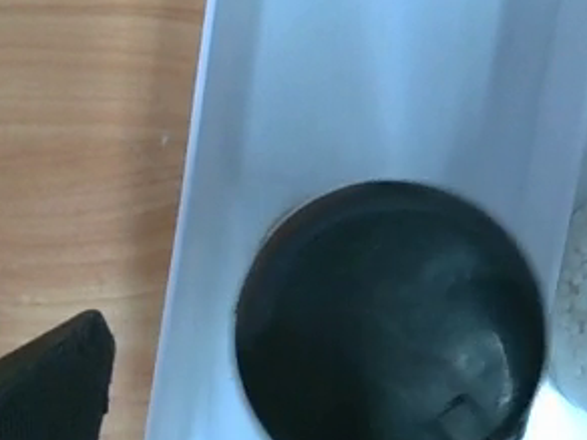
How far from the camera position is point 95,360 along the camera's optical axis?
146 mm

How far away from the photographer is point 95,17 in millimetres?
213

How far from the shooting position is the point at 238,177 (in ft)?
0.693

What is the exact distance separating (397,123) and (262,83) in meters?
0.034

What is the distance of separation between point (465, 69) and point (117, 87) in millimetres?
83

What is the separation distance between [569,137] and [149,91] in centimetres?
9.9

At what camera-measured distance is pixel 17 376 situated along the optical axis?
4.63 inches

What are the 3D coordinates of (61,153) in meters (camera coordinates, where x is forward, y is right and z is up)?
(0.214, -0.055, 0.015)

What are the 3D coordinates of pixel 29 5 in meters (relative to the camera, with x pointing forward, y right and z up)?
(0.213, -0.061, 0.050)

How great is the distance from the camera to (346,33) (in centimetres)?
21.1

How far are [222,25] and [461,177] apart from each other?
0.067m

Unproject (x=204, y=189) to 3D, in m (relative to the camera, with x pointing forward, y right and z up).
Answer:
(0.204, -0.020, 0.007)

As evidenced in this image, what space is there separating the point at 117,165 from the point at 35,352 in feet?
0.301

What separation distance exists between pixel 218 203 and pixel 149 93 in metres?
0.031

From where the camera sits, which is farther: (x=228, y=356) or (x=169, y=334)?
(x=228, y=356)

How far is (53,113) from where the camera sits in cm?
21.3

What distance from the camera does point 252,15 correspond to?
20.9cm

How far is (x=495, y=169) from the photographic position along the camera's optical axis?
8.34 inches

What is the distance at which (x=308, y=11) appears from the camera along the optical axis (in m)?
0.211
